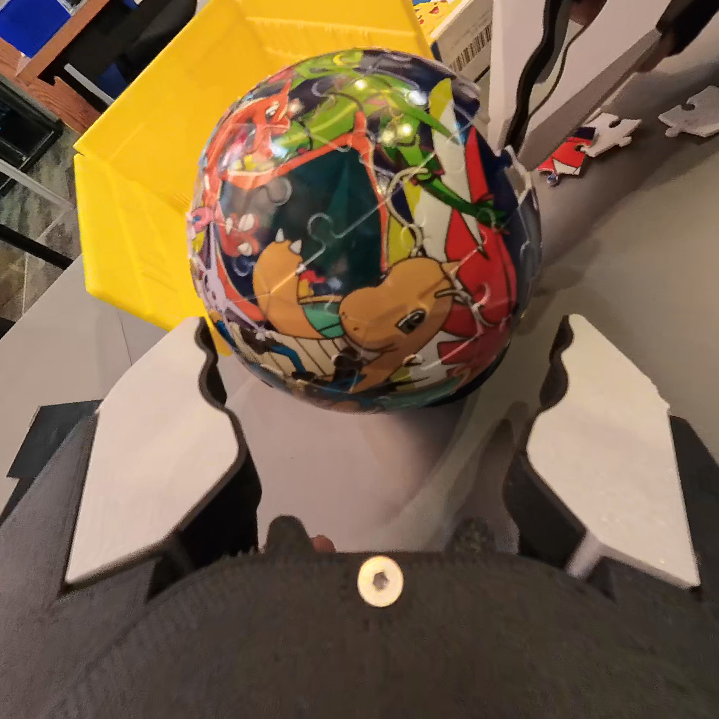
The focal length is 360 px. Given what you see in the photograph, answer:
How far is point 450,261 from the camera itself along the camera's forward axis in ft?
0.279

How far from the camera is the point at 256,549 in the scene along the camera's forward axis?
8.18 inches

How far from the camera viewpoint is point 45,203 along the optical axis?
3.825m

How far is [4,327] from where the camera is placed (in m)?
0.801

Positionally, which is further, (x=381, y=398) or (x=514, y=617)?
(x=381, y=398)

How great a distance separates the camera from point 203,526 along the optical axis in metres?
0.067

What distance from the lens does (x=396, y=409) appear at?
12.4 cm

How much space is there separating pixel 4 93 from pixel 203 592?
23.002ft

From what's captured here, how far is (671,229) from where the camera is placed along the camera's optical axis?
0.148 meters

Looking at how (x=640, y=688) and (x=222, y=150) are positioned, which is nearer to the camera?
(x=640, y=688)

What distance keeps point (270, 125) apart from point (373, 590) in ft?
0.323

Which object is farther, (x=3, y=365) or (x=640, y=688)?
(x=3, y=365)

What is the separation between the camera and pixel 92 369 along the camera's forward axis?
395 mm

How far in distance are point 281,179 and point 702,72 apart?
241 mm

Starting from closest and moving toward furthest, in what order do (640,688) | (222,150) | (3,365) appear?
(640,688), (222,150), (3,365)

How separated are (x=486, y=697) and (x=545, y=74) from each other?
220 millimetres

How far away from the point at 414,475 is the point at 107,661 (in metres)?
0.140

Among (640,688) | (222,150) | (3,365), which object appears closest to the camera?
(640,688)

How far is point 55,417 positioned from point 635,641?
0.489 m

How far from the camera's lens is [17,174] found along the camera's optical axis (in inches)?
119.48

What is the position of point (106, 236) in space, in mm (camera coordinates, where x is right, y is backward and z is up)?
(-160, -237, 81)

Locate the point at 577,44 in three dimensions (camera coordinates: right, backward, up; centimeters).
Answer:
(7.7, -11.3, 11.1)

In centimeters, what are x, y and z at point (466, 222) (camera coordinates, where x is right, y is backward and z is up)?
(2.7, -8.4, 3.4)
